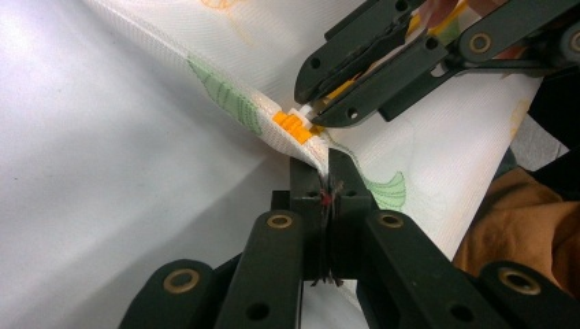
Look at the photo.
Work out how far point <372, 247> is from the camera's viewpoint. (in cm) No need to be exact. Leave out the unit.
7
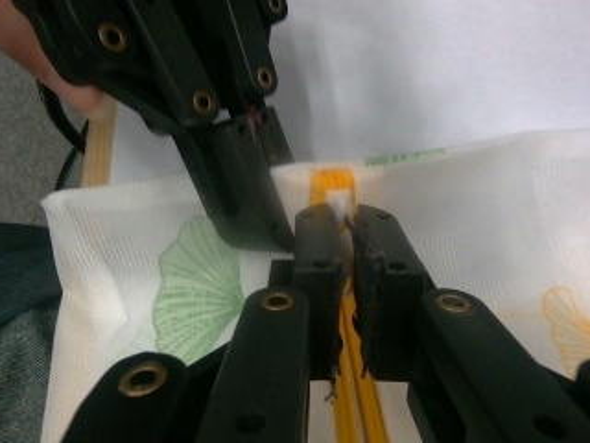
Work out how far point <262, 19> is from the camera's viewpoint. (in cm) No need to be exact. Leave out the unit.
13
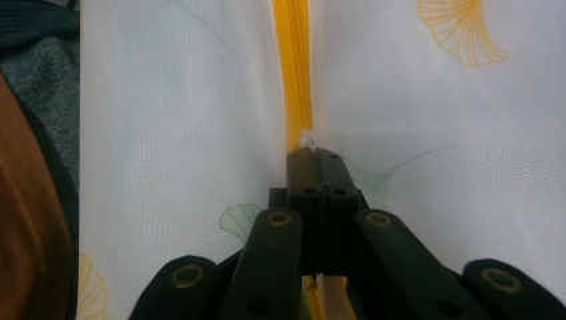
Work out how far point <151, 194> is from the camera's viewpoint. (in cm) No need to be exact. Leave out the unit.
12
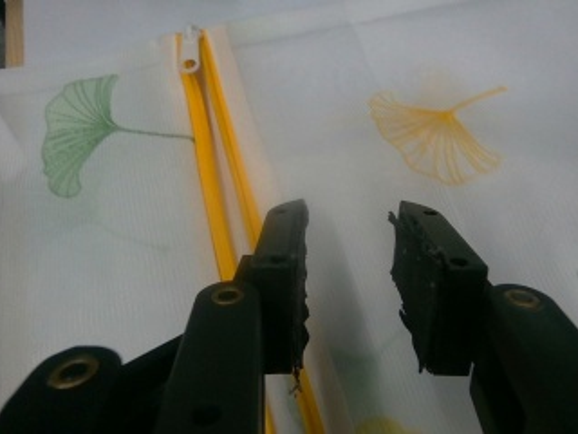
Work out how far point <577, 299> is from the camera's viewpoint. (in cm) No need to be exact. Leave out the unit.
12
